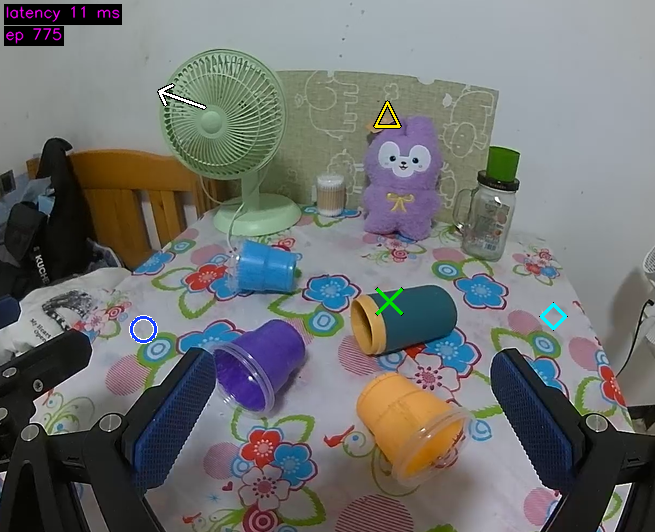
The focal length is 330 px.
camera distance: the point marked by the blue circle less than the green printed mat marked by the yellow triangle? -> yep
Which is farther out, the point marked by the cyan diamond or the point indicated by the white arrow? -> point indicated by the white arrow
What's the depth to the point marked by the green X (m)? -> 0.341
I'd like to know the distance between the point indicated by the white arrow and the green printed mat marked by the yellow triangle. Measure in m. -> 0.548
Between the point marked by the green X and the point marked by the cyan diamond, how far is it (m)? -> 0.263
